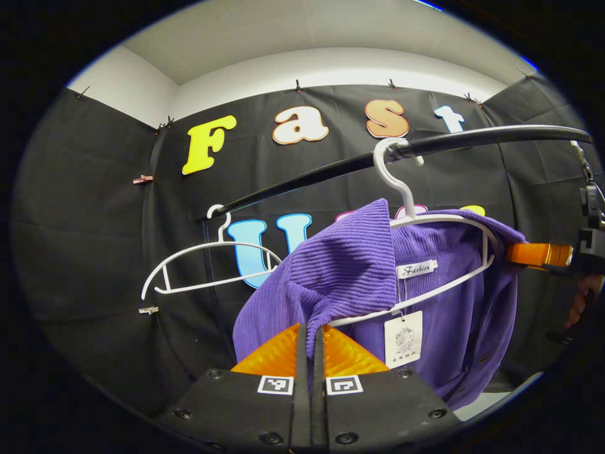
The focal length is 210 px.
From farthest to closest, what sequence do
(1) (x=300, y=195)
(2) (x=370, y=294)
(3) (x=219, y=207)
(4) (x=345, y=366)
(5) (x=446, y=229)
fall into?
(1) (x=300, y=195), (3) (x=219, y=207), (5) (x=446, y=229), (2) (x=370, y=294), (4) (x=345, y=366)

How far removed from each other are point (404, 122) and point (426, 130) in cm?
11.4

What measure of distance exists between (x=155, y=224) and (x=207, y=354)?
78.1cm

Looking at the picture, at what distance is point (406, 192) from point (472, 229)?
12.1 centimetres

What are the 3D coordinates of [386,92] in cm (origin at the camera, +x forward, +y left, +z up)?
(73.9, -41.2, 78.0)

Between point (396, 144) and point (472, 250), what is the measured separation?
176 mm

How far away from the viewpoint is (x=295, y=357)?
0.294 feet

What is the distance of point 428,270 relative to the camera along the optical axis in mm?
185

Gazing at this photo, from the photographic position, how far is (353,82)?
794mm

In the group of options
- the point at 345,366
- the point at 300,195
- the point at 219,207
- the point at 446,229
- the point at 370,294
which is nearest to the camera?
the point at 345,366

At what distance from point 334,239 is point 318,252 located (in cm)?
1.6

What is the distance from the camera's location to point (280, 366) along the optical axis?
0.263ft

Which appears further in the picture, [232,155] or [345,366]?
[232,155]

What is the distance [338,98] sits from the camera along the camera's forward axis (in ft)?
2.515

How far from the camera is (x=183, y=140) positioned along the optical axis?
83.1 cm

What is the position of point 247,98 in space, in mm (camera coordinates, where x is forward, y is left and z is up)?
(830, 294, 763)

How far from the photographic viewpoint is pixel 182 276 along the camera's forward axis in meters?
0.775

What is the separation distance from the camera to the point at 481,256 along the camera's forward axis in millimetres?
183

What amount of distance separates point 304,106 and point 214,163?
1.657ft

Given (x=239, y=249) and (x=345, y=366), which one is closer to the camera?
(x=345, y=366)

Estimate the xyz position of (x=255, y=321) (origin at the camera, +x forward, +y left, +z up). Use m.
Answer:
(0.144, 0.039, -0.087)

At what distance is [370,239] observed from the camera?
0.140 metres

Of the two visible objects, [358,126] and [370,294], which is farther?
[358,126]
